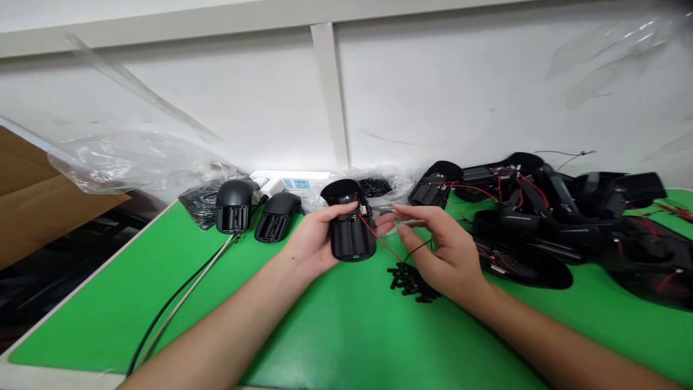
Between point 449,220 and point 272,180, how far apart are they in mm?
348

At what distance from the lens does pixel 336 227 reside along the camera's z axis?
225mm

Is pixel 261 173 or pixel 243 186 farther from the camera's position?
pixel 261 173

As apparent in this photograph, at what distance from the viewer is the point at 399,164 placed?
381 millimetres

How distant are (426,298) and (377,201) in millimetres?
191

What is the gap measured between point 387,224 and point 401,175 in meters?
0.153

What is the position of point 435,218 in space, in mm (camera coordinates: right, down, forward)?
(92, 34, 186)

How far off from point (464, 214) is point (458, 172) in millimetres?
108

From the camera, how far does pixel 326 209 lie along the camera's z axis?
21.1cm

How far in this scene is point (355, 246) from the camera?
198 millimetres

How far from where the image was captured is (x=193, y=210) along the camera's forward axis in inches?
13.12

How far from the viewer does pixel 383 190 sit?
0.365 m

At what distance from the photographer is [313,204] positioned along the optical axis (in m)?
0.282

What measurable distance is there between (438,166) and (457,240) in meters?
0.220

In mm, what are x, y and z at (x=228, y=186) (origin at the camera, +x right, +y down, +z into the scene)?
(-223, -22, 313)

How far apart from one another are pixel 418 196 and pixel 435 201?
0.116ft

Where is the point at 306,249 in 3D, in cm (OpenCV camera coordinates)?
(-5.0, 8.2, 19.5)

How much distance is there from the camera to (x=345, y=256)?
0.650 feet

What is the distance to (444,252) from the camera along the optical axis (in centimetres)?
17.6

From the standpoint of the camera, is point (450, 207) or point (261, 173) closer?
point (450, 207)
